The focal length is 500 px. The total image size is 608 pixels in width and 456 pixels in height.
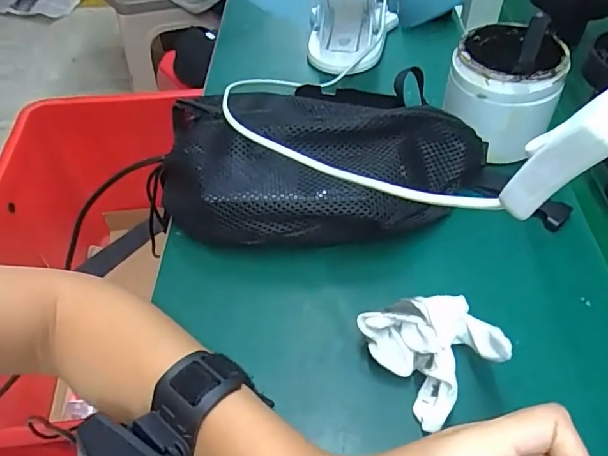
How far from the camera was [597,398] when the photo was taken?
1.159 feet

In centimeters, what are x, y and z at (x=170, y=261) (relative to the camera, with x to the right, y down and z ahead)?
(-10.4, 2.6, 39.7)

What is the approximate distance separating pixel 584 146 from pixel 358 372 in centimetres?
22.0

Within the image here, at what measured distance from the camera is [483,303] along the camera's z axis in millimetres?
375

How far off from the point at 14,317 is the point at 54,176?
0.596 metres

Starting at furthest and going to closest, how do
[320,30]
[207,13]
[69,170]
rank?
[207,13] → [69,170] → [320,30]

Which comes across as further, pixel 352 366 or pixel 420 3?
pixel 420 3

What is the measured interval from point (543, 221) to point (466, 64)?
14.2cm

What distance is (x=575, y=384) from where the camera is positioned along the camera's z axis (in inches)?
14.06

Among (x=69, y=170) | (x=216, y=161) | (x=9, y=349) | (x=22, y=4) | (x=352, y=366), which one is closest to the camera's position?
(x=9, y=349)

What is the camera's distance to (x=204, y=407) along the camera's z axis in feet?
0.827

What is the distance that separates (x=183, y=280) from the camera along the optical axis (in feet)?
1.249

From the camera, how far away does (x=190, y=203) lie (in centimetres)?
38.3

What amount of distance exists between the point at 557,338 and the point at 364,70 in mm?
338

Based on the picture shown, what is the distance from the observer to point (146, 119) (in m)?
0.805

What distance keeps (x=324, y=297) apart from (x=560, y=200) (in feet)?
0.702

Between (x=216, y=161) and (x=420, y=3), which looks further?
(x=420, y=3)

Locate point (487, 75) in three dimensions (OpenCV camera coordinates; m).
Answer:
(0.145, -0.121, 0.392)

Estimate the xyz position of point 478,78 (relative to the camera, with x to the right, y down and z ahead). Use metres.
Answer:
(0.139, -0.119, 0.395)

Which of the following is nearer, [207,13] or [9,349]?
[9,349]

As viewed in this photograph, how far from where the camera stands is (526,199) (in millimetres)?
188

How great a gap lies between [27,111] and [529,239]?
79.7 centimetres

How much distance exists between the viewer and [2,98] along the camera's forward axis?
1605 millimetres
